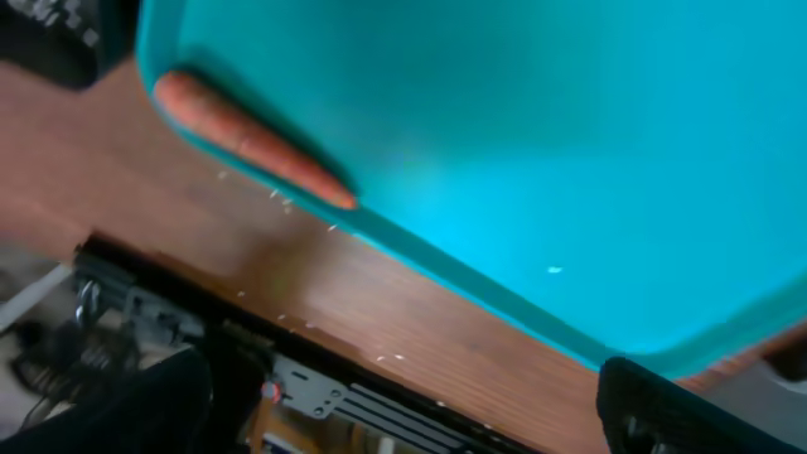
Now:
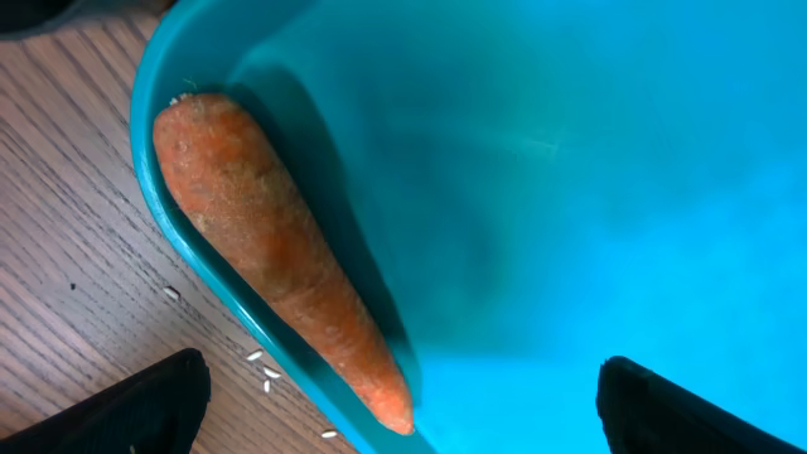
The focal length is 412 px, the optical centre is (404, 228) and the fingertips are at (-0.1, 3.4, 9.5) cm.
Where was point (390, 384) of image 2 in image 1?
[319, 178]
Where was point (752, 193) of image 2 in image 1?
out of view
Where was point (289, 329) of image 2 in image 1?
[261, 165]
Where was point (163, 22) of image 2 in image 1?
[138, 46]
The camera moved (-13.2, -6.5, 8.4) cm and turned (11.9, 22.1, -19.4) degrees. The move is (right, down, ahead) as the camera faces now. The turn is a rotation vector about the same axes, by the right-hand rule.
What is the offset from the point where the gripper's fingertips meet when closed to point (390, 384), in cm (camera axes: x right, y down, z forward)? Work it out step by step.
In image 1: (319, 178)
Lens distortion: small
Without the rotation = (319, 178) rotated by (-11.9, -22.1, 19.4) degrees = (145, 203)
Parallax in x = 145 - 390 = -245 px
Pixels from centre = 145 - 404 = -259 px
Depth = (focal length * move right - pixels from centre * move ahead) / parallax = (412 * (-13.2) - (-259) * 8.4) / (-245) = (-5438.4 - (-2175.6)) / (-245) = -3262.8 / (-245) = 13.3 cm
Right of the camera = (x - centre x) * depth / focal length = (390 - 404) * 13.3 / 412 = -0.5 cm
Down from the camera = (y - centre y) * depth / focal length = (384 - 228) * 13.3 / 412 = 5.0 cm
From the fingertips = (right, down, depth) - fingertips = (-0.5, 5.0, 13.3) - (-0.1, 3.4, 9.5) = (-0.4, 1.6, 3.8) cm
If I closed now, would that point be between the fingertips? no
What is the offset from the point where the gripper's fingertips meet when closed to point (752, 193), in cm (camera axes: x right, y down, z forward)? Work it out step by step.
In image 1: out of view, so can't triangulate
Depth ≈ 13.0 cm
Right of the camera ≈ 11.2 cm
Down from the camera ≈ -1.1 cm
From the fingertips = (right, down, depth) - fingertips = (11.2, -1.1, 13.0) - (-0.1, 3.4, 9.5) = (11.3, -4.5, 3.5) cm
If I closed now, would that point be between the fingertips? no
